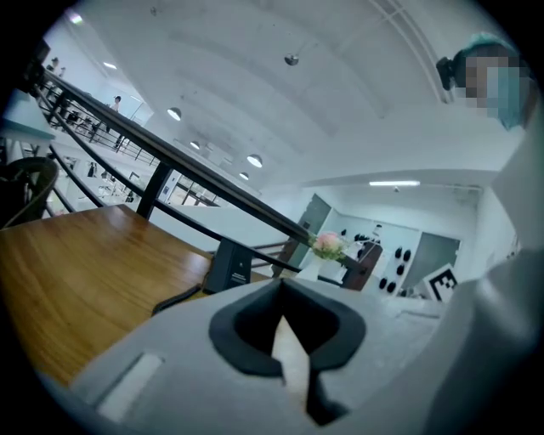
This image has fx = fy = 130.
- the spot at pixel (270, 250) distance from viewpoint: 268cm
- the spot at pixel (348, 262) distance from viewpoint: 105cm
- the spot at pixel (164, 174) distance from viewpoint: 49cm
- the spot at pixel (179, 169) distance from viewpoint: 52cm
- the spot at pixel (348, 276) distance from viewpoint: 113cm
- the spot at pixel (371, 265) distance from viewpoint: 126cm
